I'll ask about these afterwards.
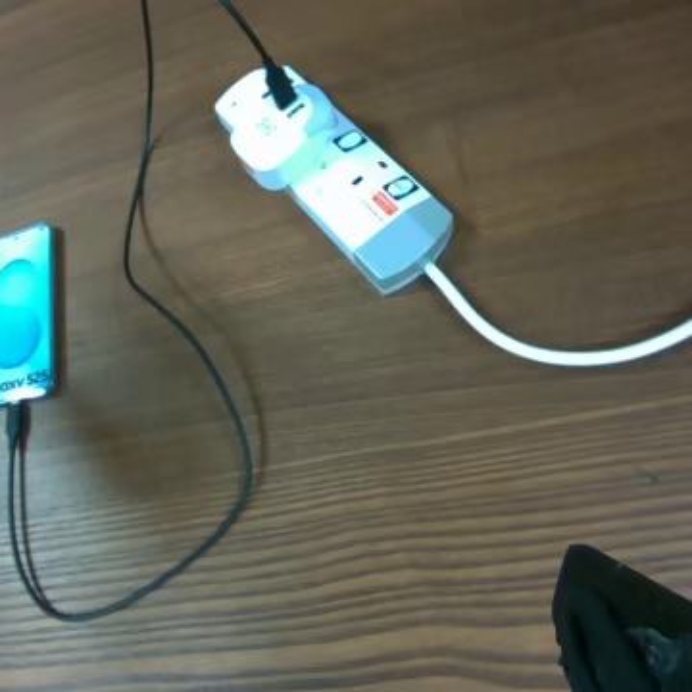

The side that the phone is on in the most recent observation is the left.
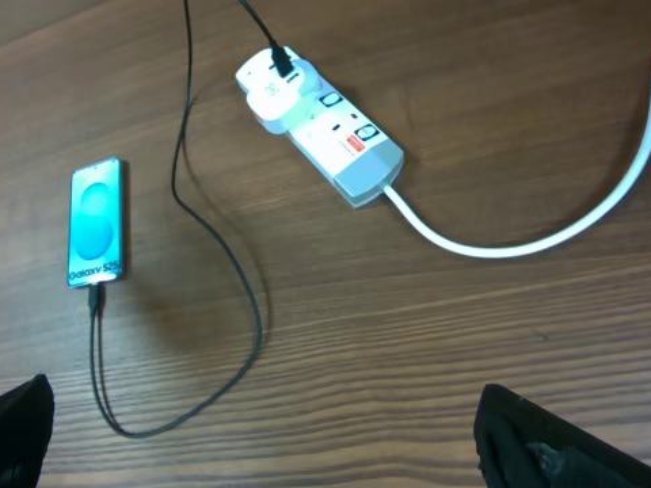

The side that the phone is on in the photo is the left.
